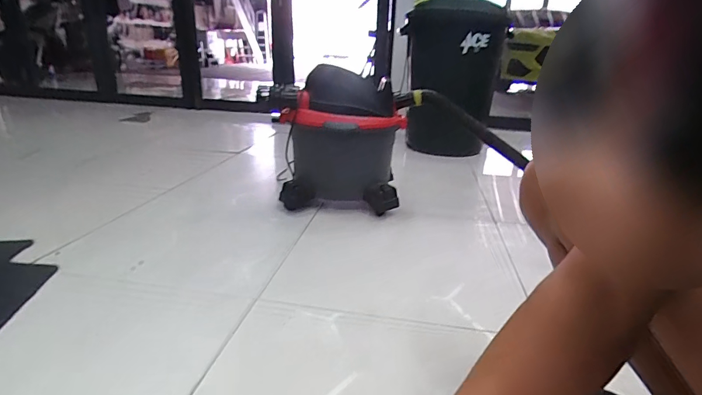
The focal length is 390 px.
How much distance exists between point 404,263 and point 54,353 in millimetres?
878

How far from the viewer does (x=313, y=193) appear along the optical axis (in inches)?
52.29

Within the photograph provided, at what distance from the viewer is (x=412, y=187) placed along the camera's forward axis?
5.901 feet

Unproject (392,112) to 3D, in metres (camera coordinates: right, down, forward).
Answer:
(0.142, -0.293, 1.356)

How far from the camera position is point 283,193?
4.340ft

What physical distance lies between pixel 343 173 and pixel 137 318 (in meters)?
0.796

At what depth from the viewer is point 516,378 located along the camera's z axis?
0.324 meters

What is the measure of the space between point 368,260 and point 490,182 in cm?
108.4

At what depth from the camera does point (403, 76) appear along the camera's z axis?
224.1cm

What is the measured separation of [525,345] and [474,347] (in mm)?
458

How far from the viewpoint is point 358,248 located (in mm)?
1213

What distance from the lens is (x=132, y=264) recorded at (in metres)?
0.985

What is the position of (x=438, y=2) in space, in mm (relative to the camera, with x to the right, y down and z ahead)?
(443, -992, 1997)

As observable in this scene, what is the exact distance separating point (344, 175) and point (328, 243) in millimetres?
334

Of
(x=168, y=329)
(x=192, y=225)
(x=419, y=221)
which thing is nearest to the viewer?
(x=168, y=329)

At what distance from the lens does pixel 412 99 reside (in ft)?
4.442

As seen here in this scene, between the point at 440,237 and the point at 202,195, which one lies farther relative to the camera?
the point at 202,195

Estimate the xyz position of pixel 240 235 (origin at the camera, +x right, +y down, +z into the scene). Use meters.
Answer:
(-0.349, 0.119, 1.247)

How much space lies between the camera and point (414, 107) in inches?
54.56

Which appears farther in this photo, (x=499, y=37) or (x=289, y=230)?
(x=499, y=37)

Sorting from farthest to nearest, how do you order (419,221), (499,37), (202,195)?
(499,37), (202,195), (419,221)

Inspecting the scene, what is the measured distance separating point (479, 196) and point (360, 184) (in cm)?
82.3

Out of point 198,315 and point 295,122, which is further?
point 295,122
